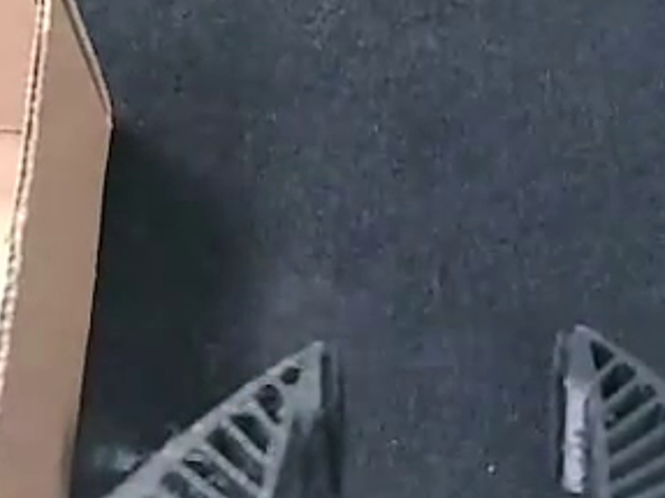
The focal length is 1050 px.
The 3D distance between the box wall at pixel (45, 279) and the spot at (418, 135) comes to 0.085 m.
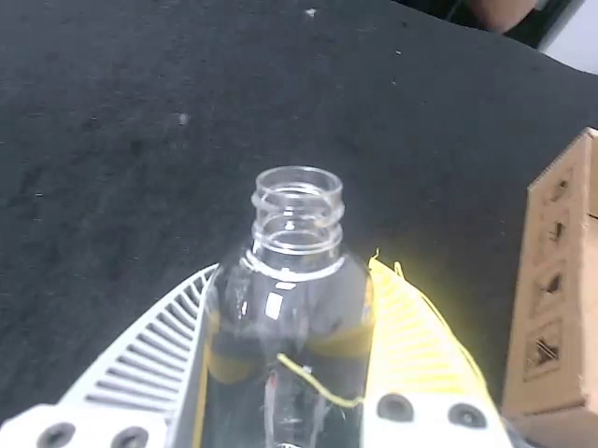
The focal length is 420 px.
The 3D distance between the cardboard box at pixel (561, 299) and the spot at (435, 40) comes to 0.270 m.
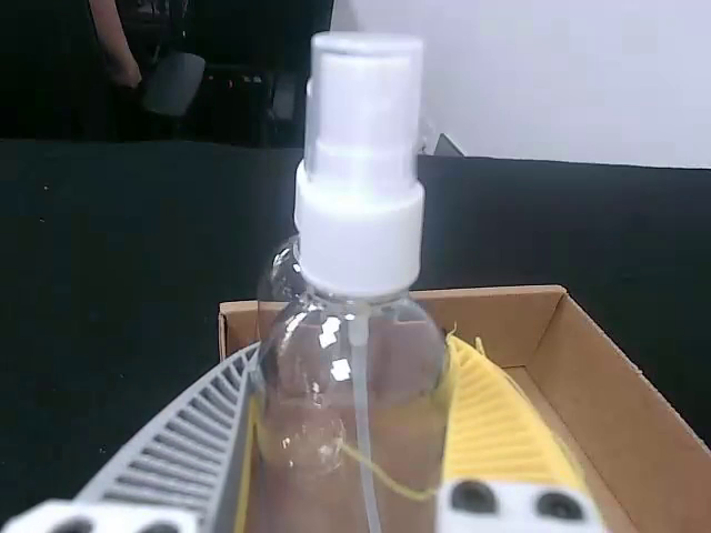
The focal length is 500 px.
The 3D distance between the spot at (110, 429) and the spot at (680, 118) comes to 0.856 m.
